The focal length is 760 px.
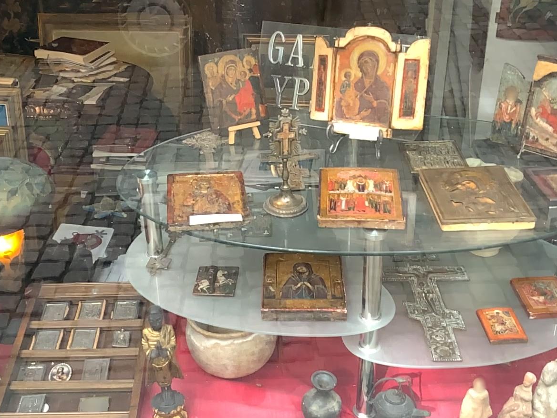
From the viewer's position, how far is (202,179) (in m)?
1.31

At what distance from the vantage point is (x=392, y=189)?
127 cm

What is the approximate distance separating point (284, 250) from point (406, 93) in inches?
13.1

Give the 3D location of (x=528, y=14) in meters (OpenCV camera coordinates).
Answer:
(0.31, -0.24, 0.96)

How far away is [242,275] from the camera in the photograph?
1.41 metres

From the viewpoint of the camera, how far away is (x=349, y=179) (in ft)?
4.24

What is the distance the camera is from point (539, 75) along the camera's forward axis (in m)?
1.33

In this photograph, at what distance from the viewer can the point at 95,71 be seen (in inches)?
38.5

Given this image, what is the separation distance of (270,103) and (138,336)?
723 mm

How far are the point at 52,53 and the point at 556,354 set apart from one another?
993 mm

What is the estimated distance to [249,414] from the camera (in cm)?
139

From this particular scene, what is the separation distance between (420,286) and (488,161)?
385mm

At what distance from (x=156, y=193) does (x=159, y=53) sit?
444 mm

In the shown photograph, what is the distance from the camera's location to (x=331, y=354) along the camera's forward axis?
1555 mm

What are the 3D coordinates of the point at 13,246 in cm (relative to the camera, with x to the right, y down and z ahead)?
(-50, 7, 143)

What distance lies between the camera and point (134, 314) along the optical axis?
63.4 inches

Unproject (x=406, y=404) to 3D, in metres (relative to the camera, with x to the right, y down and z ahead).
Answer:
(0.23, 0.36, 1.41)
